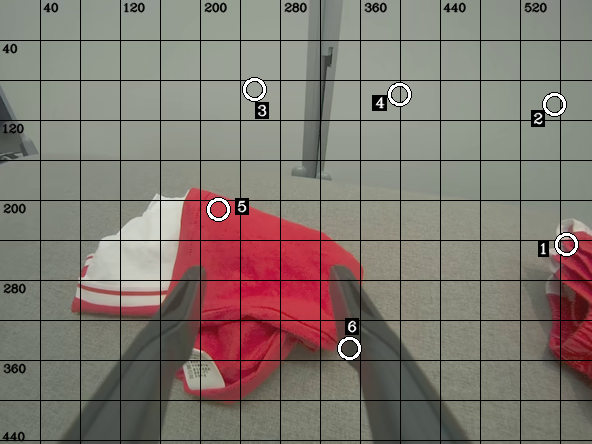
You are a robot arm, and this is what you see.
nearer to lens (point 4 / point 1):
point 1
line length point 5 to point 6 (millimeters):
188
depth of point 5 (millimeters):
248
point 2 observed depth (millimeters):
590
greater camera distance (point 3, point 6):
point 3
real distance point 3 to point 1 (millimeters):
635
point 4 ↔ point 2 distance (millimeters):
265
